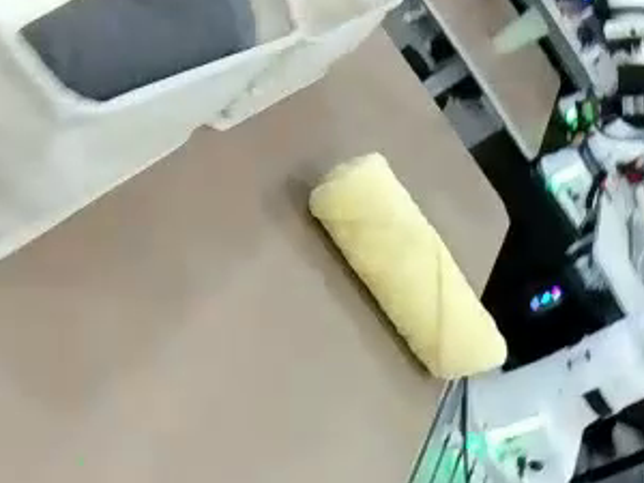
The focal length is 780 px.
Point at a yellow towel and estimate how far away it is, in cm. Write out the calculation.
Location: (398, 262)
Edge pixels: (335, 168), (479, 372)
Size in the image = √((479 − 335)² + (372 − 168)²) = 250 px
Real size ≈ 22.1 cm
Distance from the camera = focal length × real size ÷ size in the image = 780 × 22.1 ÷ 250 = 69.0 cm
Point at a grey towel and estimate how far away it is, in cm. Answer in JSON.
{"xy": [147, 16], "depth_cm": 36.4}
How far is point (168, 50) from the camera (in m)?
0.37
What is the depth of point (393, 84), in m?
1.01
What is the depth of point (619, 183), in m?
2.94
